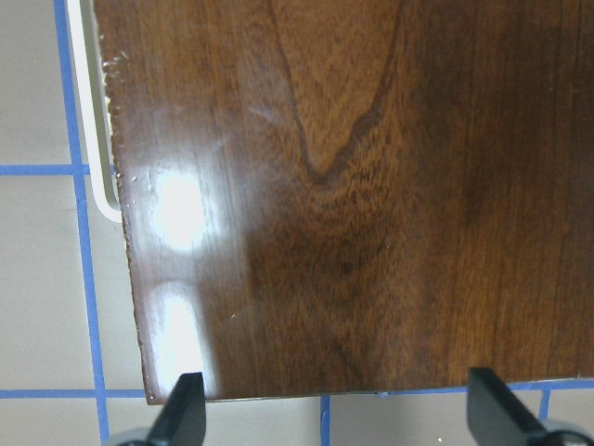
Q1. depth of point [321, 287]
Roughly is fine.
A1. approximately 22 centimeters

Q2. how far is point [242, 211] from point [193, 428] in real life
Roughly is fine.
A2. approximately 11 centimeters

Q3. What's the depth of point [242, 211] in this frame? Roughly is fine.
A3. approximately 21 centimeters

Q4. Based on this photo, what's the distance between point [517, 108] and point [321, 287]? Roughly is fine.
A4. approximately 13 centimeters

